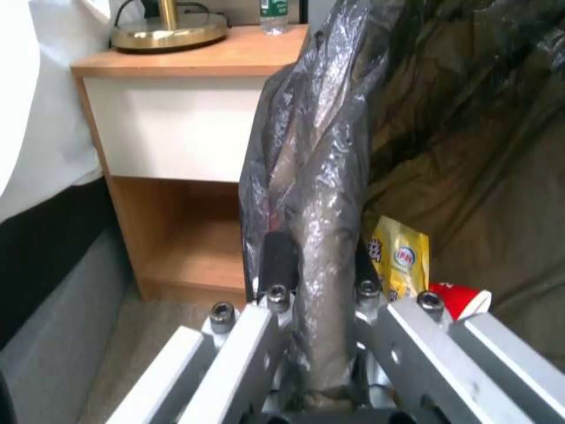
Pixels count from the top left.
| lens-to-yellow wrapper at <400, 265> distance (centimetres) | 24.9 |
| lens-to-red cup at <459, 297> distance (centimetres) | 22.4 |
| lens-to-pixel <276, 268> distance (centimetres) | 11.0 |
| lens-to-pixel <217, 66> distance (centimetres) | 41.4 |
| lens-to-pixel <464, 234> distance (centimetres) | 24.4 |
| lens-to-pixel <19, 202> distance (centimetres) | 38.7 |
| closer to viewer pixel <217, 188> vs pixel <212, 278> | pixel <212, 278> |
